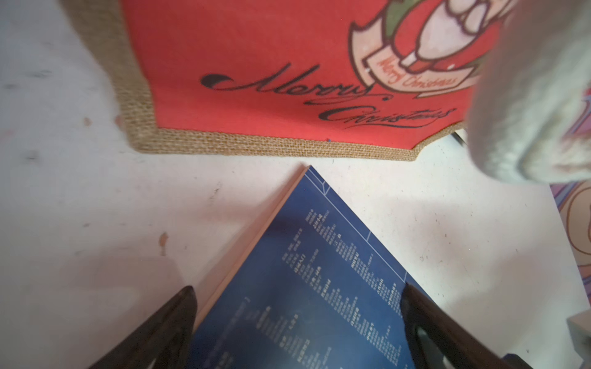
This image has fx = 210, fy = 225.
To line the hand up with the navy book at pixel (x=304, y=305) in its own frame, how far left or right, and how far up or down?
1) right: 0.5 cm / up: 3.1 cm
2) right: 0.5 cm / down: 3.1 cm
2) right: 0.5 cm / down: 3.1 cm
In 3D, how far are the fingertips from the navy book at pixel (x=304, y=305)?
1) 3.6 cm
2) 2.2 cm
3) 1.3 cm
1) 3.6 cm
